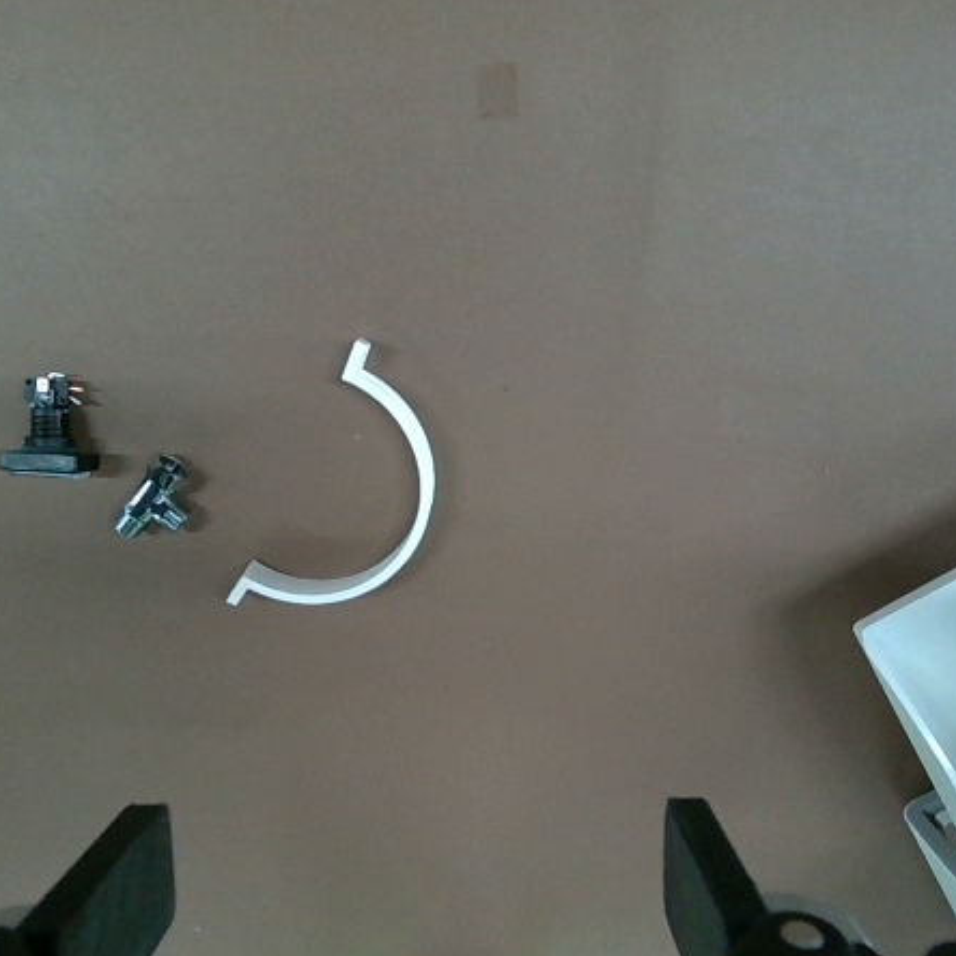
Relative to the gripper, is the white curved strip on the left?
Yes.
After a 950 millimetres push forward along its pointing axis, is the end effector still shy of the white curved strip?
No.
